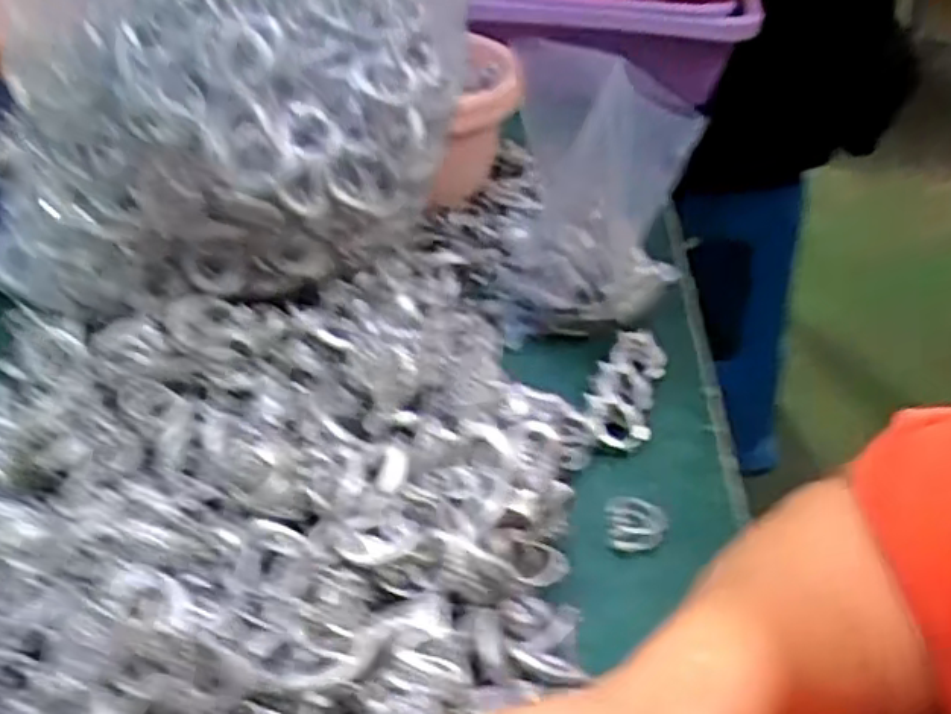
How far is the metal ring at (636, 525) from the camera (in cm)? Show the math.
Endpoints: (605, 523), (668, 523)
Physical span ≈ 2.9 cm
Span in pixels = 668 - 605 = 63 px
Focal length ≈ 900 px
Depth = focal length * physical span / span in pixels = 900 * 2.9 / 63 = 41.4 cm
